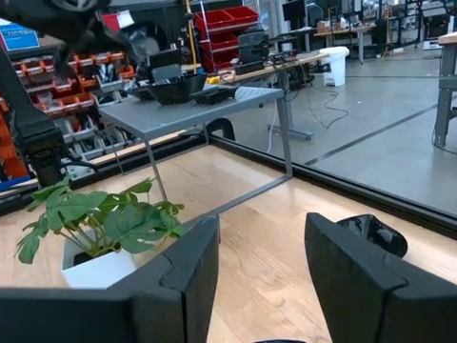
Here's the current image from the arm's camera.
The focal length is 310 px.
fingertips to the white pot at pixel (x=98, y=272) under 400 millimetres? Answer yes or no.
Yes.
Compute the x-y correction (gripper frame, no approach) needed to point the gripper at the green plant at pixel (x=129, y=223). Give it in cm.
Left by 10.8 centimetres; down by 9.6 centimetres.
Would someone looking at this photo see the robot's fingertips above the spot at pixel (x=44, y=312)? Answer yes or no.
Yes.
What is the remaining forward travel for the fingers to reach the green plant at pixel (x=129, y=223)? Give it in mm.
169 millimetres.
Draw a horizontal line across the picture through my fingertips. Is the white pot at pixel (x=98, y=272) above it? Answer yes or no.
No.
